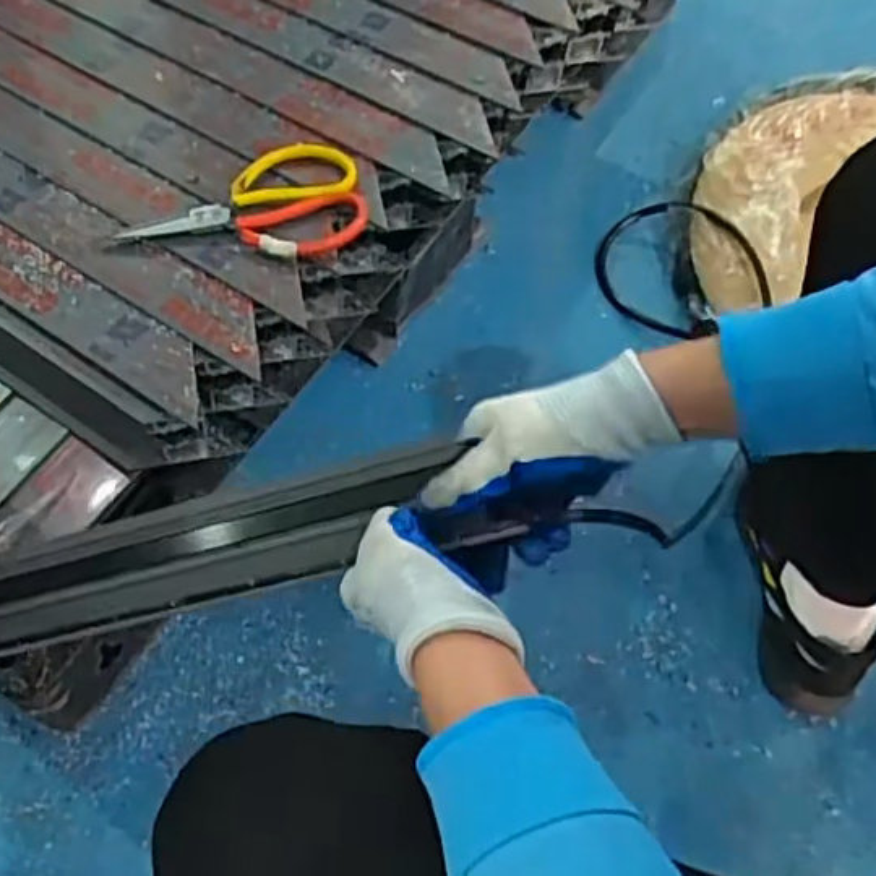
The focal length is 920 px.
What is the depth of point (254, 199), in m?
0.727
